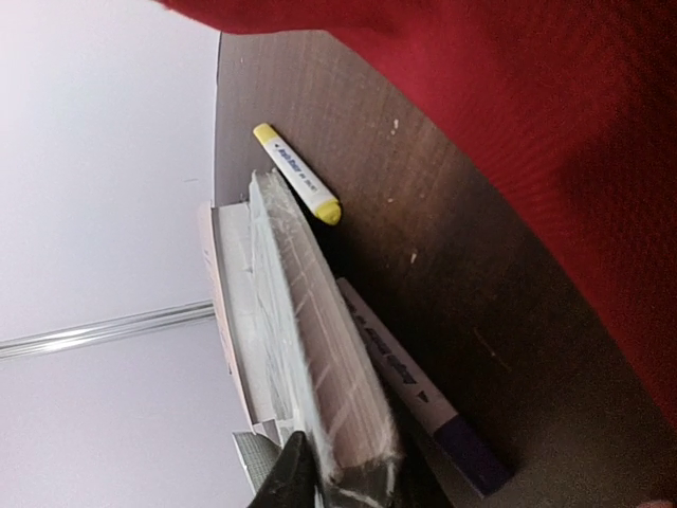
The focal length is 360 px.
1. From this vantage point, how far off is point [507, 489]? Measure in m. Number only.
0.098
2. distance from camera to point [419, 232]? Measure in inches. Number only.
4.8
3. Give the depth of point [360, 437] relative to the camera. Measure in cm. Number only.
7.0
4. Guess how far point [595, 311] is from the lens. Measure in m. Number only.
0.069
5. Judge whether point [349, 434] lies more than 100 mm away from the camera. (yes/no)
No
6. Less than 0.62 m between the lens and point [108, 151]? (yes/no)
Yes
